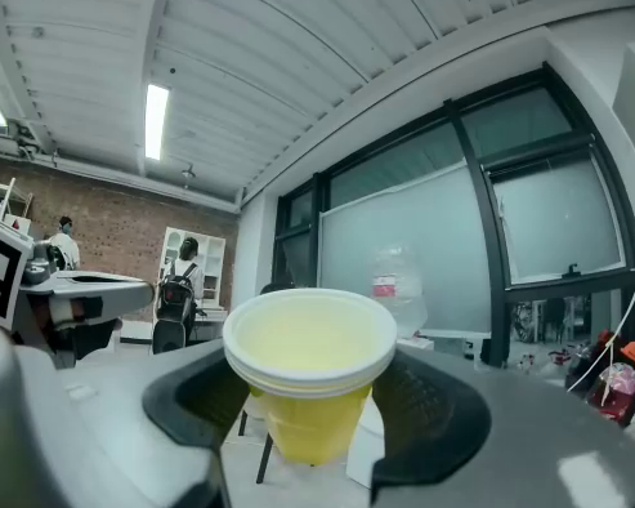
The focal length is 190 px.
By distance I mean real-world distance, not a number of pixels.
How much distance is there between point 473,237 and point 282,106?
2048 mm

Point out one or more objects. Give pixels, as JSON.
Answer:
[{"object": "cup", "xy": [309, 365]}]

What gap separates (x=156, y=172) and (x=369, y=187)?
11.268 ft

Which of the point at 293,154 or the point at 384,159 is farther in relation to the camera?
the point at 293,154

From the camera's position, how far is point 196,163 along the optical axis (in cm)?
248.6

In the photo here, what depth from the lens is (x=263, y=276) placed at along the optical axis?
2751 mm

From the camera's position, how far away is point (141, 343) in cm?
229.6

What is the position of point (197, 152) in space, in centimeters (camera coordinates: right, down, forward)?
(-168.2, -141.5, 226.5)

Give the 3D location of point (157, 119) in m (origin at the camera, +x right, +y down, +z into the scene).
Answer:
(-1.503, -1.260, 1.269)

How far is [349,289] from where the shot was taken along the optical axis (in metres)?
1.846

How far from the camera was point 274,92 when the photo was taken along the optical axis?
1.487 meters

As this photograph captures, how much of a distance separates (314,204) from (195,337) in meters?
2.752

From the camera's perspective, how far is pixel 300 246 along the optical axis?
260.9cm

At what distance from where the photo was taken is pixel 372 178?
1.903 metres

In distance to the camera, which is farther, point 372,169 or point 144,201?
point 144,201

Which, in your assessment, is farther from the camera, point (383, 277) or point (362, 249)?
point (362, 249)

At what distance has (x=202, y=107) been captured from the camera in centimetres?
156.2

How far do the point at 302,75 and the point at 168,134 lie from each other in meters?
1.846
